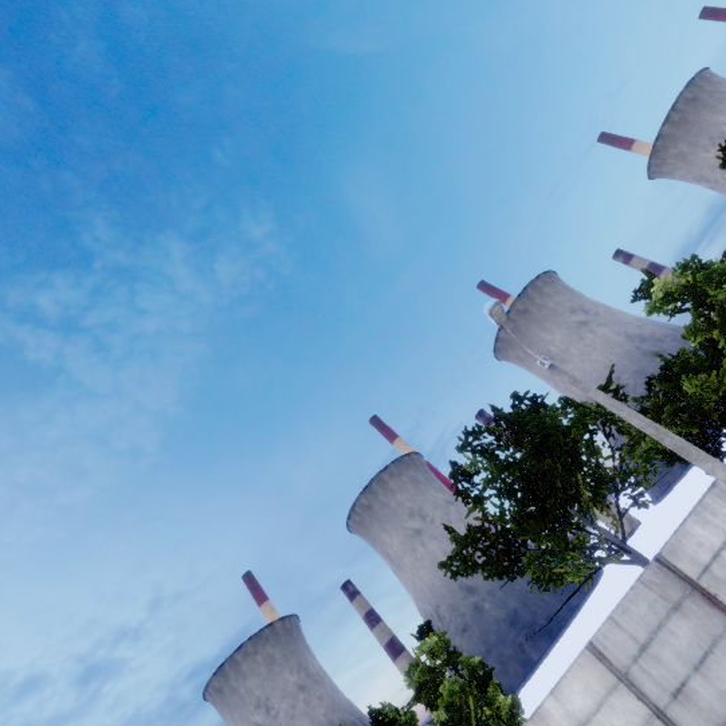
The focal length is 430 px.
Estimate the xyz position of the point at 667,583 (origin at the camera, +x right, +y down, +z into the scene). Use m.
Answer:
(7.78, 5.58, 10.46)

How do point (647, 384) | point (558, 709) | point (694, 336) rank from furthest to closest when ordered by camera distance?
point (647, 384) > point (694, 336) > point (558, 709)

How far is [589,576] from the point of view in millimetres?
14784

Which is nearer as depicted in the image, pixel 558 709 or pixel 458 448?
pixel 558 709

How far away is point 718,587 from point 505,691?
73747 mm

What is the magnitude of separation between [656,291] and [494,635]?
75010 mm

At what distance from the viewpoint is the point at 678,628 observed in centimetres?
1009

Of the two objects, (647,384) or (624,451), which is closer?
(624,451)

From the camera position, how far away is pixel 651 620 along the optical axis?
10376 millimetres

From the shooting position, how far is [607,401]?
11.2 metres

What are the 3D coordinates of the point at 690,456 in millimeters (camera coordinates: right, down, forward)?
(8024, 2289, 9955)

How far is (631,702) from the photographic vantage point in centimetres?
1008

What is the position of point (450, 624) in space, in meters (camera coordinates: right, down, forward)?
(16.40, 47.54, 77.74)

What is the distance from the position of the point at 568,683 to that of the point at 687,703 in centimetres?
258

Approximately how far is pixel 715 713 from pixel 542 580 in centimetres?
696

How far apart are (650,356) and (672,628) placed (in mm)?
80615

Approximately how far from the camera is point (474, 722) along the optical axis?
1493 cm

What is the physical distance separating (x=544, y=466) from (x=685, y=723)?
892 centimetres

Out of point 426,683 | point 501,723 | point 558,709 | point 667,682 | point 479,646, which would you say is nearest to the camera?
point 667,682

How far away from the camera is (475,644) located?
2859 inches

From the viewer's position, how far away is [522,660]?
66.3 m

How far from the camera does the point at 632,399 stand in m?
18.7

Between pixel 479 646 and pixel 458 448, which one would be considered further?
pixel 479 646
